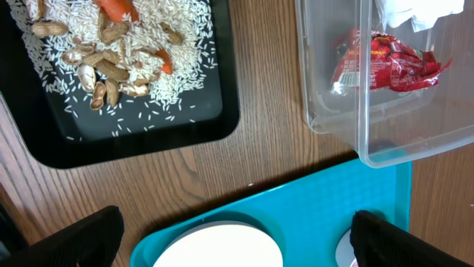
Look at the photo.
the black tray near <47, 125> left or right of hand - Left
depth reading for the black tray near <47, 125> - 22.6 cm
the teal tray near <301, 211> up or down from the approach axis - Down
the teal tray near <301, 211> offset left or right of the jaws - Right by 9.2 cm
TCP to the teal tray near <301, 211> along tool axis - 19.2 cm
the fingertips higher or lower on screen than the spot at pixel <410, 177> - Lower
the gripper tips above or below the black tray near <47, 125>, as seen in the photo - Below
